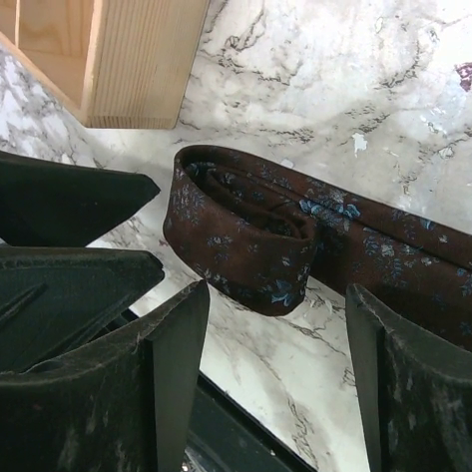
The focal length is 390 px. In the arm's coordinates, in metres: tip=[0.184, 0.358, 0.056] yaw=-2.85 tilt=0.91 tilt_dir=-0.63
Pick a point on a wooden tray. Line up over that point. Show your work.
Wooden tray: at (115, 59)
Spot straight below the gripper: (275, 293)
Offset right in the image ≈ -0.087 m
Offset up in the image ≈ 0.097 m
Image right, in the arm's axes = (cos(yaw), sin(yaw)) = (cos(-2.85), sin(-2.85)) = (-0.958, -0.287)
Image up, in the arm's axes = (-sin(yaw), cos(yaw)) = (0.287, -0.958)
Move = offset right · image right + offset up · image up = -0.087 · (-0.958, -0.287) + 0.097 · (0.287, -0.958) = (0.111, -0.068) m
New position = tip + move = (0.184, 0.358) + (0.111, -0.068) = (0.295, 0.290) m
Length of the move = √(0.111² + (-0.068)²) = 0.130 m
Lined up to begin with (within 0.02 m)? 0.130 ≥ 0.02, so no
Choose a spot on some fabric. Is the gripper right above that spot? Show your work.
Fabric: at (224, 230)
Spot straight below the gripper: (275, 293)
Offset right in the image ≈ -0.016 m
Offset up in the image ≈ 0.025 m
Image right, in the arm's axes = (cos(yaw), sin(yaw)) = (cos(-2.85), sin(-2.85)) = (-0.958, -0.287)
Image up, in the arm's axes = (-sin(yaw), cos(yaw)) = (0.287, -0.958)
Move = offset right · image right + offset up · image up = -0.016 · (-0.958, -0.287) + 0.025 · (0.287, -0.958) = (0.023, -0.019) m
New position = tip + move = (0.184, 0.358) + (0.023, -0.019) = (0.207, 0.339) m
Length of the move = √(0.023² + (-0.019)²) = 0.030 m
Lined up (within 0.02 m)? 0.030 ≥ 0.02, so no
